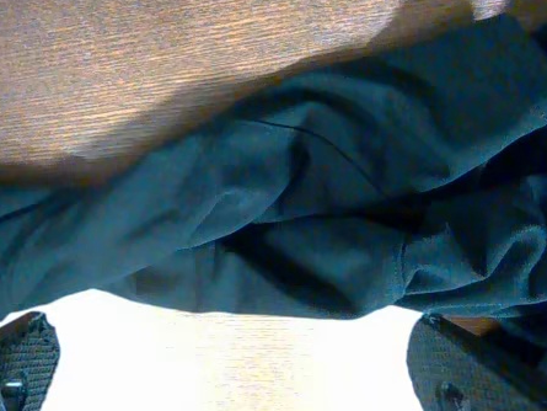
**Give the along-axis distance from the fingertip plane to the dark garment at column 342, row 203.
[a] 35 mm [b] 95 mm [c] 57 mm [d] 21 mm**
b

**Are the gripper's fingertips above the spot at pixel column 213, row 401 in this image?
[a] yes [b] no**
a

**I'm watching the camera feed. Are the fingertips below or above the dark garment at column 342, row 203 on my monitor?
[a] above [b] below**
b

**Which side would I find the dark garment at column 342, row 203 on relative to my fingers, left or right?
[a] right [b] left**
a

